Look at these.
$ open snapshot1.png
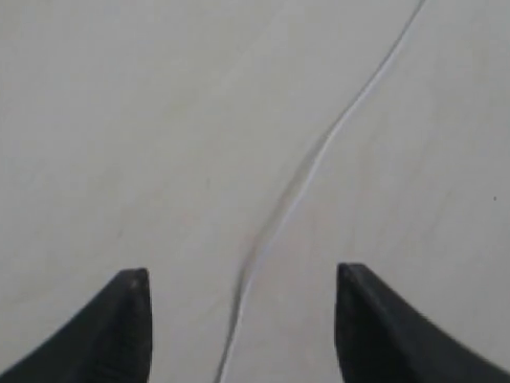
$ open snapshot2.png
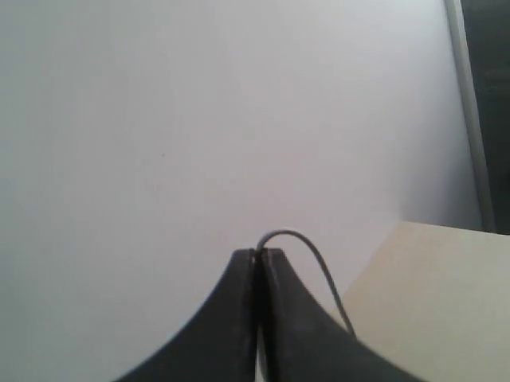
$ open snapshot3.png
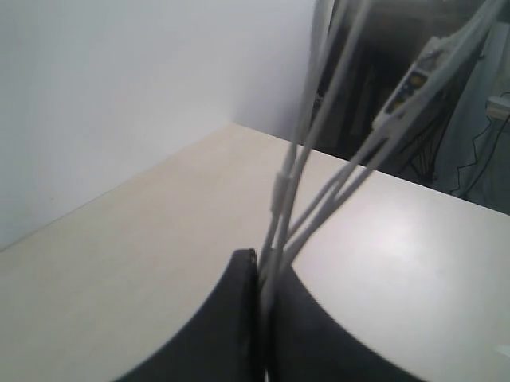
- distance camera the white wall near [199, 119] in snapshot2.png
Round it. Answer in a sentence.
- The white wall near [199, 119] in snapshot2.png appears at a camera distance of 64cm.
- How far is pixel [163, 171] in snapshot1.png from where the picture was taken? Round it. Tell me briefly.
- The depth of pixel [163, 171] in snapshot1.png is 19cm.
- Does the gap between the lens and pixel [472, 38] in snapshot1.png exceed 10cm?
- Yes
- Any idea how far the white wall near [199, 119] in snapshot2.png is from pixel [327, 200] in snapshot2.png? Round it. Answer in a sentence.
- Measured in 3D, the distance from the white wall near [199, 119] in snapshot2.png to pixel [327, 200] in snapshot2.png is 38cm.
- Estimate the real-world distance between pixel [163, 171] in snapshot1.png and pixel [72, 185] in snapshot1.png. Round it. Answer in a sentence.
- The actual distance between pixel [163, 171] in snapshot1.png and pixel [72, 185] in snapshot1.png is close to 3cm.
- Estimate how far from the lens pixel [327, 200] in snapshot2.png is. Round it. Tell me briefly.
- The depth of pixel [327, 200] in snapshot2.png is 89cm.
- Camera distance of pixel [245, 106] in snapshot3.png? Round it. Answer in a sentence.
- The estimated depth of pixel [245, 106] in snapshot3.png from the camera is 110cm.
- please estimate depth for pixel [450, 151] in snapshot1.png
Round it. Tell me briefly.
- The depth of pixel [450, 151] in snapshot1.png is 20cm.
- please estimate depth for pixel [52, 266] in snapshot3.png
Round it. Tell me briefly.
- Pixel [52, 266] in snapshot3.png appears at a camera distance of 57cm.
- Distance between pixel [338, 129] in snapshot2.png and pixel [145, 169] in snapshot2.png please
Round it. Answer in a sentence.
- Taking depth into account, pixel [338, 129] in snapshot2.png and pixel [145, 169] in snapshot2.png are 49cm apart.
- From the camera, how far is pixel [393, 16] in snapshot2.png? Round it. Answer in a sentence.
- Relative to the camera, pixel [393, 16] in snapshot2.png sits at a depth of 104cm.
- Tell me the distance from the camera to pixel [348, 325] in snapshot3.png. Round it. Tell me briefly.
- The camera is separated from pixel [348, 325] in snapshot3.png by 54cm.
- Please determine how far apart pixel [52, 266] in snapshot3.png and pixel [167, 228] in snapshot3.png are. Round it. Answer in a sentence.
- Taking depth into account, pixel [52, 266] in snapshot3.png and pixel [167, 228] in snapshot3.png are 18cm apart.
